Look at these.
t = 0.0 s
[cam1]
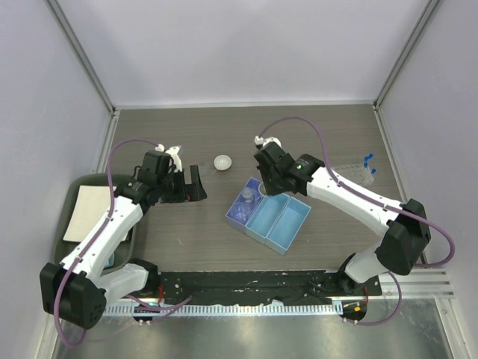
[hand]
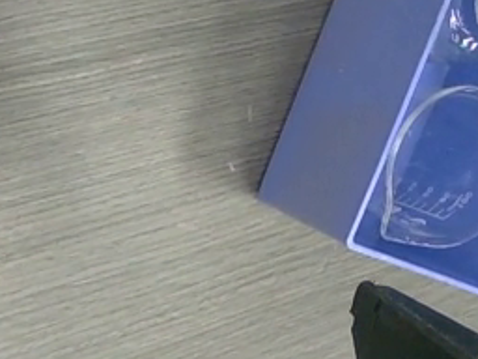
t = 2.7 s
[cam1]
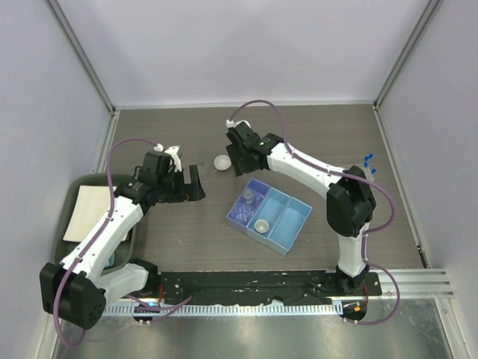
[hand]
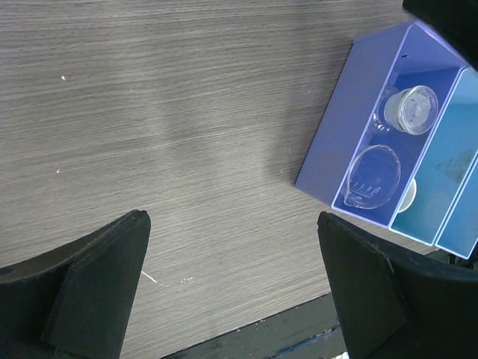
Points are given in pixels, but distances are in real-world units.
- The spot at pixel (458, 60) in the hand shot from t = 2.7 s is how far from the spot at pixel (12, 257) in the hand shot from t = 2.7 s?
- About 416 mm
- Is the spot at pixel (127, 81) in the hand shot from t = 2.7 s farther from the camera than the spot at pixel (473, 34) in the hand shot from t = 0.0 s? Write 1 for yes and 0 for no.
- 0
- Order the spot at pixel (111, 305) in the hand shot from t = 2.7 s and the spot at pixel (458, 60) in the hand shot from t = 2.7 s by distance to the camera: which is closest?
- The spot at pixel (111, 305) in the hand shot from t = 2.7 s
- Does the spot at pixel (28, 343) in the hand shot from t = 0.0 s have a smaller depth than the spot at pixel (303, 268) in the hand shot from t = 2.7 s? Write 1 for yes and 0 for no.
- 1
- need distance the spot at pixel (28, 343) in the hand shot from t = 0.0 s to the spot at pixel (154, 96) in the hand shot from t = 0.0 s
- About 109 mm
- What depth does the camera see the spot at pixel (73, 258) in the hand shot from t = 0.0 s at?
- About 285 mm
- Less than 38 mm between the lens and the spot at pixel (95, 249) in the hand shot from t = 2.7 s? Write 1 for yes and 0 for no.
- 0
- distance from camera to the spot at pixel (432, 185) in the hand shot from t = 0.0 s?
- About 309 mm
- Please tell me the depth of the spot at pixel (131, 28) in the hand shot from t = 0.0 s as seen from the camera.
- About 277 mm
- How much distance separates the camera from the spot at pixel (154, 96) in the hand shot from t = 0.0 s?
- About 287 mm
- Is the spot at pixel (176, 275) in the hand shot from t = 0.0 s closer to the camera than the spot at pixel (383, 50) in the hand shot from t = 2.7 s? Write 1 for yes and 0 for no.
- 0
